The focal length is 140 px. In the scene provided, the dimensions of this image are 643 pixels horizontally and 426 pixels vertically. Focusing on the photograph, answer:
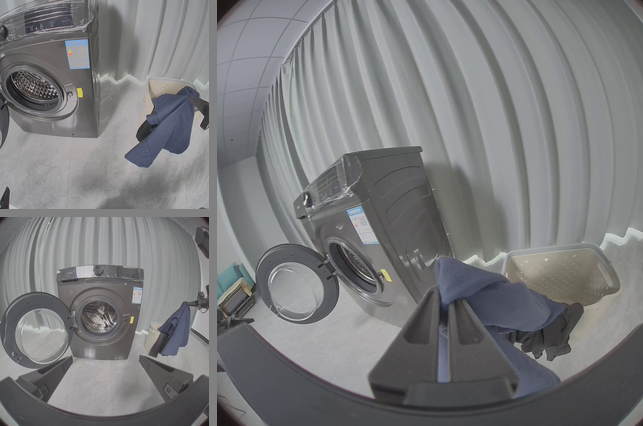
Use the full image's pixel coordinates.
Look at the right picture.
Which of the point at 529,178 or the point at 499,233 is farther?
the point at 499,233

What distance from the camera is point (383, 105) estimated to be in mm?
744

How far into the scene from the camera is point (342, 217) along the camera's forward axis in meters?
0.40

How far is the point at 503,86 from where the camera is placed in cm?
50.3

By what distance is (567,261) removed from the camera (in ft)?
1.35

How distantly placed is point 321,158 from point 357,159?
1.25 metres

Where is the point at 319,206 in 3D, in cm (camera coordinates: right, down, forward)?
(-37.4, -2.1, 42.1)

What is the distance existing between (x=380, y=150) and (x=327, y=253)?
1.941 ft

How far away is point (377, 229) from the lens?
369mm

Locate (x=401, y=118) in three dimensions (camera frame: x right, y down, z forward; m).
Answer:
(-0.189, -0.588, 0.797)

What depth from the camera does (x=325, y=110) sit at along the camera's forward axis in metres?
0.91

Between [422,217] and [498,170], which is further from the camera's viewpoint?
[498,170]

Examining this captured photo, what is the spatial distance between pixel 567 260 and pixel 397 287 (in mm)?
657

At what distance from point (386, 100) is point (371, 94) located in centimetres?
11.4

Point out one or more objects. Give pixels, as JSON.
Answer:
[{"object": "blue cloth", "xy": [489, 299]}]

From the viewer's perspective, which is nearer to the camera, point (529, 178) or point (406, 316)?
point (406, 316)

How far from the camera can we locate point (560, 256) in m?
0.42

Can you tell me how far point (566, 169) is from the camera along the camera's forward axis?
1.850ft
